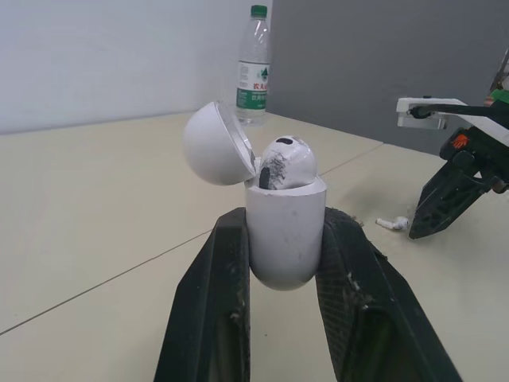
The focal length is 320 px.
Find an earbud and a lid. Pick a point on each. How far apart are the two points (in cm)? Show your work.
Earbud: at (289, 162), depth ~ 7.4 cm
Lid: at (218, 151), depth ~ 7.5 cm
Difference across the image ~ 1.7 cm
Depth difference = 7.5 - 7.4 = 0.1 cm
Straight-line distance = sqrt(difference across the image**2 + depth difference**2) = sqrt(1.7**2 + 0.1**2) = 1.7 cm
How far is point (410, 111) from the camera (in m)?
0.270
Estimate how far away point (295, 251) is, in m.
0.075
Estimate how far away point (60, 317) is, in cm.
19.4
